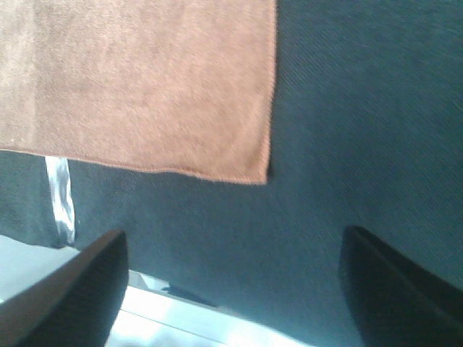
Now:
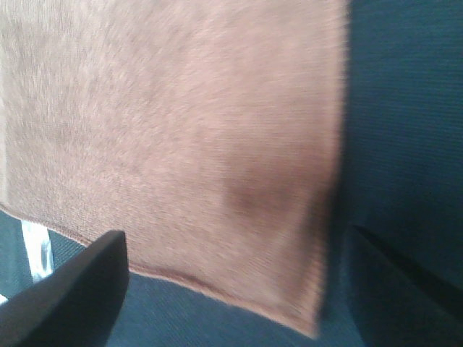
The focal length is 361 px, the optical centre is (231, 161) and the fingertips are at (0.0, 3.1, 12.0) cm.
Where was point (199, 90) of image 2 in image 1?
[190, 41]
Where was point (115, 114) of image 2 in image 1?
[128, 66]
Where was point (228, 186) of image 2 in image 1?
[210, 103]
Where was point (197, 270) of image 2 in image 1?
[190, 163]
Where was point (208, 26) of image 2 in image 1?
out of view
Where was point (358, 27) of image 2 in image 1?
out of view
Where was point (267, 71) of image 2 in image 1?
[234, 23]
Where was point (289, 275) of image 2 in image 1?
[250, 152]
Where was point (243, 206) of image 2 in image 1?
[220, 114]
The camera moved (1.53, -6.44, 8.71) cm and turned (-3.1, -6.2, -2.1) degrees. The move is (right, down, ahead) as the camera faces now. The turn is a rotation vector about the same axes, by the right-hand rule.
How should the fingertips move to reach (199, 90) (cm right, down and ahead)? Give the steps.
In image 1: (190, 41)
Lens distortion: small
With the camera's turn undone = (190, 41) rotated by (3.1, 6.2, 2.1) degrees = (234, 19)
Parallax in y = 19 - 90 = -71 px
Pixels from centre = 19 - 161 = -142 px
Depth = (focal length * move down - pixels from centre * move ahead) / parallax = (361 * (-6.44) - (-142) * 8.71) / (-71) = (-2324.84 - (-1236.82)) / (-71) = -1088.02 / (-71) = 15.3 cm
Right of the camera = (x - centre x) * depth / focal length = (199 - 231) * 15.3 / 361 = -1.4 cm
Down from the camera = (y - centre y) * depth / focal length = (90 - 161) * 15.3 / 361 = -3.0 cm
Offset = (right, down, depth) - fingertips = (-1.4, -3.0, 15.3) - (0.0, 3.1, 12.0) = (-1.4, -6.1, 3.3) cm
If I closed now, would that point be between the fingertips? no
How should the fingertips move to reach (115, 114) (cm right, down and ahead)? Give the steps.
In image 1: (128, 66)
Lens distortion: small
With the camera's turn undone = (128, 66) rotated by (3.1, 6.2, 2.1) degrees = (172, 44)
Parallax in y = 44 - 114 = -70 px
Pixels from centre = 44 - 161 = -117 px
Depth = (focal length * move down - pixels from centre * move ahead) / parallax = (361 * (-6.44) - (-117) * 8.71) / (-70) = (-2324.84 - (-1019.07)) / (-70) = -1305.77 / (-70) = 18.7 cm
Right of the camera = (x - centre x) * depth / focal length = (115 - 231) * 18.7 / 361 = -6.0 cm
Down from the camera = (y - centre y) * depth / focal length = (114 - 161) * 18.7 / 361 = -2.4 cm
Offset = (right, down, depth) - fingertips = (-6.0, -2.4, 18.7) - (0.0, 3.1, 12.0) = (-6.0, -5.5, 6.7) cm
If I closed now, would that point be between the fingertips? no
